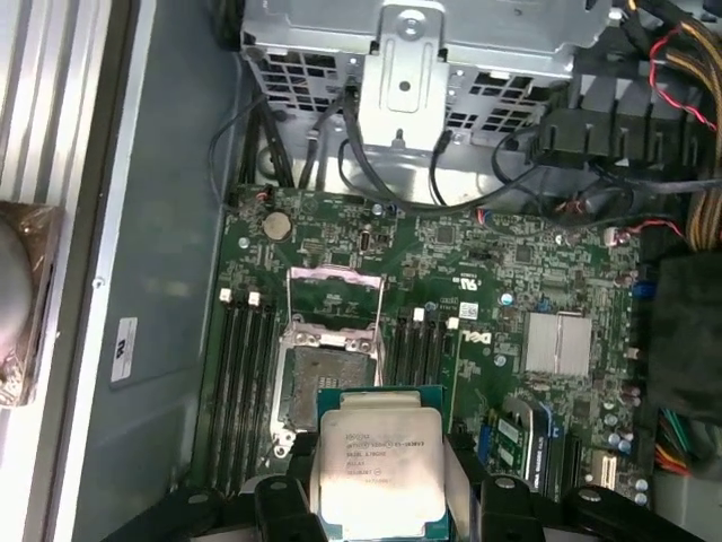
How far from the camera would you say pixel (131, 99) is, in millimeters? Use a full sentence.
=> Seen from the camera, pixel (131, 99) lies at a depth of 184 millimeters.
How far from the camera would you say pixel (398, 333) is, in millimeters? Use a full sentence.
=> Seen from the camera, pixel (398, 333) lies at a depth of 319 millimeters.
How far from the camera would you say pixel (441, 82) is, in millimeters? Use a full sentence.
=> Seen from the camera, pixel (441, 82) lies at a depth of 253 millimeters.
How far from the camera would you say pixel (502, 190) is, in millimeters? Use a full sentence.
=> Seen from the camera, pixel (502, 190) lies at a depth of 313 millimeters.
